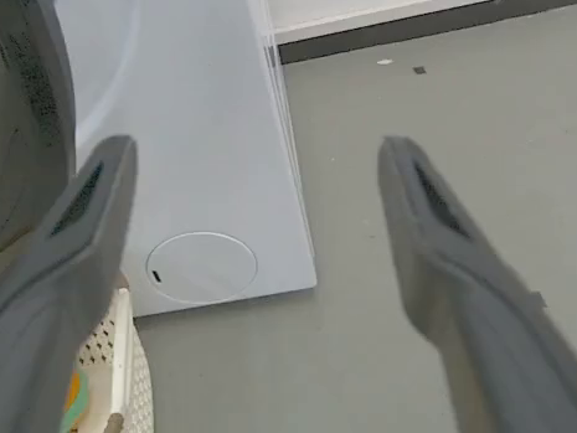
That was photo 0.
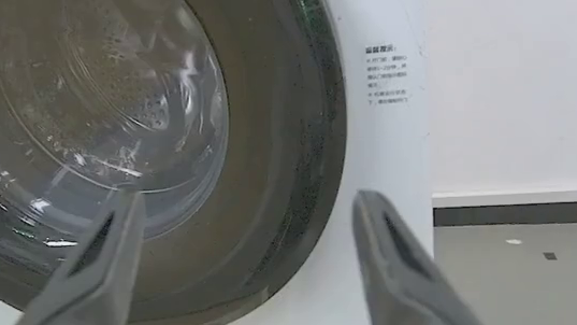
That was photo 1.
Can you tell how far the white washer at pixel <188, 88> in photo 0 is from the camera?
48.7cm.

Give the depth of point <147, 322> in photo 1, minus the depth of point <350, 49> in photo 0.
-51.6cm.

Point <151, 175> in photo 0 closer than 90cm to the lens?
Yes.

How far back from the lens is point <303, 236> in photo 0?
62.3cm.

